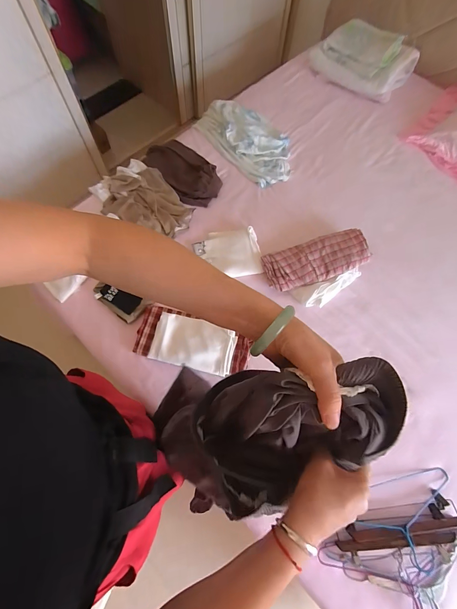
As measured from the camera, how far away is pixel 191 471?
0.419m

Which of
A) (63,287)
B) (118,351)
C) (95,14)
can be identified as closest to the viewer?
(118,351)

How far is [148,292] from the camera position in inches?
12.23

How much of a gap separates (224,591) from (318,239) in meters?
0.970

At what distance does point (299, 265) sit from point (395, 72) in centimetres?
103.8

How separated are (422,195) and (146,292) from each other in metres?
1.281

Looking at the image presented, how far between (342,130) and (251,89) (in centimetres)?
49.7

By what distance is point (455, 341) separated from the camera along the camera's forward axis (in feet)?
3.219

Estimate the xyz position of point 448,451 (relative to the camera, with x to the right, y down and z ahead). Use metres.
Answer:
(0.649, 0.442, 0.831)

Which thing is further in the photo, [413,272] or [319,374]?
[413,272]

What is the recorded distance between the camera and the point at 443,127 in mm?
1258

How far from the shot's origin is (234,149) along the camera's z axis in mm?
1218

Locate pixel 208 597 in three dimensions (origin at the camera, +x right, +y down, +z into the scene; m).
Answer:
(-0.020, 0.282, 0.253)

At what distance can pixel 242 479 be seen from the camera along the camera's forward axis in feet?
1.328

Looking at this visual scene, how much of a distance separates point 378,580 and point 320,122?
1.633 metres

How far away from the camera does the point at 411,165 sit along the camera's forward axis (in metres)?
1.262

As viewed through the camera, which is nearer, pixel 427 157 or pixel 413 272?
pixel 413 272

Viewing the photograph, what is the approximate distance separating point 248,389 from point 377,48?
5.581 feet

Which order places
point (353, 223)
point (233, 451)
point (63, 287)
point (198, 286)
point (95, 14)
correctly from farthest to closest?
point (95, 14)
point (353, 223)
point (63, 287)
point (233, 451)
point (198, 286)

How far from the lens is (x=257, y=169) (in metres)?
1.188

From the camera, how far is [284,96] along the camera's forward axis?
138.7cm

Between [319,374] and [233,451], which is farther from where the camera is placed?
[233,451]

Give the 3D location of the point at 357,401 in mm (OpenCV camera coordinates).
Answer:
(123, 95, 272)
